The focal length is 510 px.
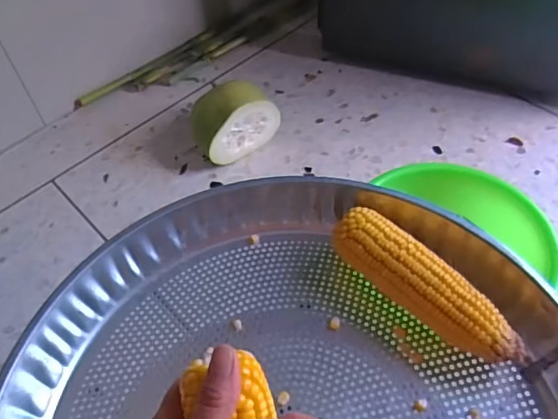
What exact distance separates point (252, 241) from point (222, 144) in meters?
0.520

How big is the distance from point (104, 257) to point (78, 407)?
140mm

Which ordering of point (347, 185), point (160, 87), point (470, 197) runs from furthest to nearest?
point (160, 87) > point (470, 197) > point (347, 185)

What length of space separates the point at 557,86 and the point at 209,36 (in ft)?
2.854

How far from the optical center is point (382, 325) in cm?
50.8

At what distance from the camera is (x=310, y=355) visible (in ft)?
1.612

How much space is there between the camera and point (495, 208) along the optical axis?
35.45 inches

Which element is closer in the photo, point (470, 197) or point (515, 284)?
point (515, 284)

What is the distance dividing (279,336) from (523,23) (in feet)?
3.101

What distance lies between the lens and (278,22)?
1.429m

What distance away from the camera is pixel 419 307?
47.6cm

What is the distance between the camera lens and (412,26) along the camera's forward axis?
1183 millimetres

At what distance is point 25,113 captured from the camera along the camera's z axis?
1182mm

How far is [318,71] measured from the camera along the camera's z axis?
1.318m

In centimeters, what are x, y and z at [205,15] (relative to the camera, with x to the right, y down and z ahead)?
(-20.5, -53.8, 140.6)

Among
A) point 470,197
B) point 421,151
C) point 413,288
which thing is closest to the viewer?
point 413,288

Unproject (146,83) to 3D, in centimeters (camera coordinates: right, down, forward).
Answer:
(-33.7, -32.2, 128.6)

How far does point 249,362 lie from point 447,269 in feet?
0.786

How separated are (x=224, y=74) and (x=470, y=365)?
1018mm

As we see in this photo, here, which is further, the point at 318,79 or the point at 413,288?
the point at 318,79

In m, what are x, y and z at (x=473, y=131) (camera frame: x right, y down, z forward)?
(0.432, -0.174, 1.161)

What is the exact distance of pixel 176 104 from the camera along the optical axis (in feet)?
4.107

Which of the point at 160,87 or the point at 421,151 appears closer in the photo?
the point at 421,151
